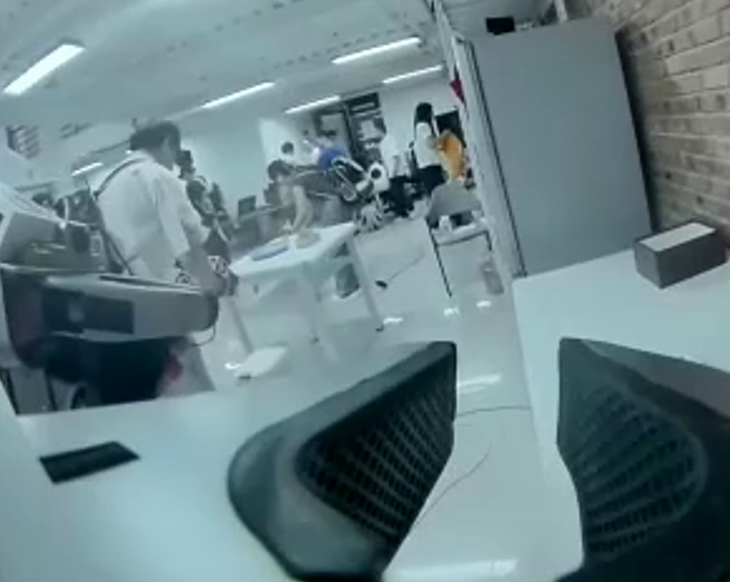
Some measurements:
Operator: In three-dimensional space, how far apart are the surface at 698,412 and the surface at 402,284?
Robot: 3.43 metres
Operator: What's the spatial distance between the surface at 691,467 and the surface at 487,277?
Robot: 2.81 metres
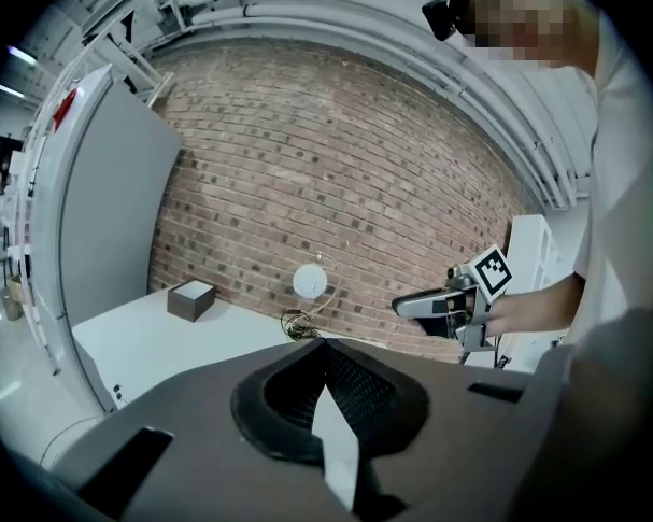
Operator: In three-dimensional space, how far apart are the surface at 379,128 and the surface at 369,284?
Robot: 0.86 metres
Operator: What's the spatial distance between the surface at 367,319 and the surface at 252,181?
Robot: 0.92 metres
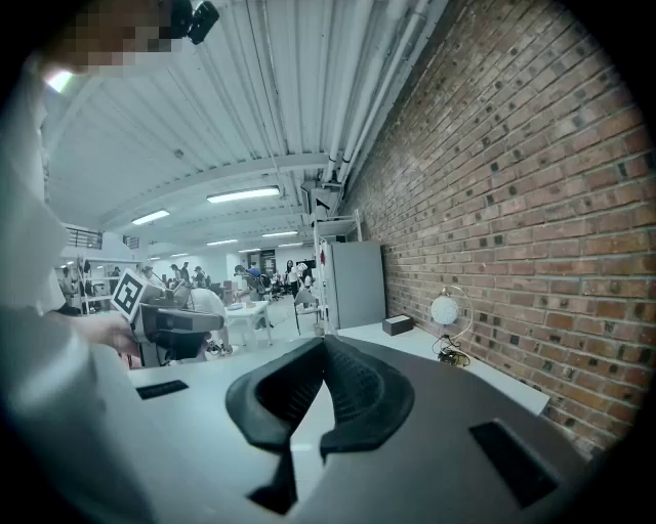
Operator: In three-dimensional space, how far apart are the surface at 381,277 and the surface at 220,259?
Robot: 4.10 metres
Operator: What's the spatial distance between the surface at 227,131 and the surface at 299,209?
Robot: 2.60 metres
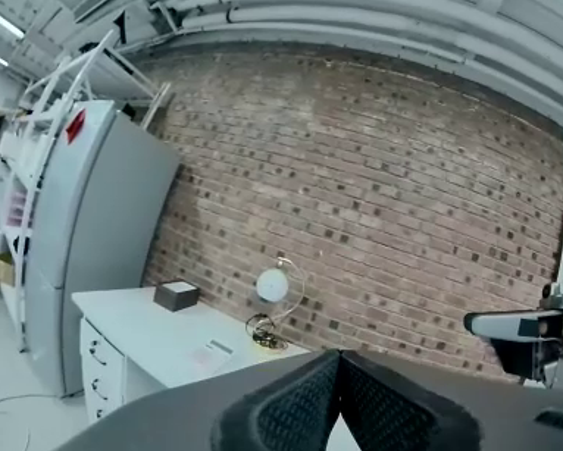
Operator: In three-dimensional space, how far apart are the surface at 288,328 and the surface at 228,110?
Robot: 1.35 metres
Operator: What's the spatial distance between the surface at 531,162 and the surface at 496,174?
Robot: 0.31 metres
